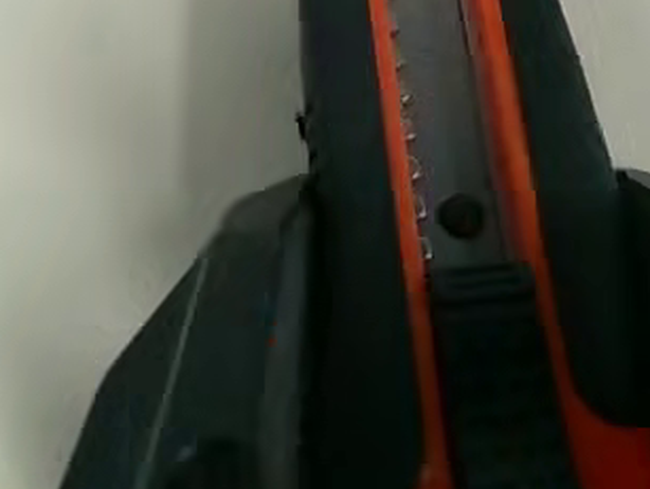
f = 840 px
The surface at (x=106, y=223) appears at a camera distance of 11 centimeters.
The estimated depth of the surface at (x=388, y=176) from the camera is 9 centimeters.
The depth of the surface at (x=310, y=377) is 8 centimeters.
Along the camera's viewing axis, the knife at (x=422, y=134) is 10 centimeters out.
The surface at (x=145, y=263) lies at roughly 10 centimeters from the camera.
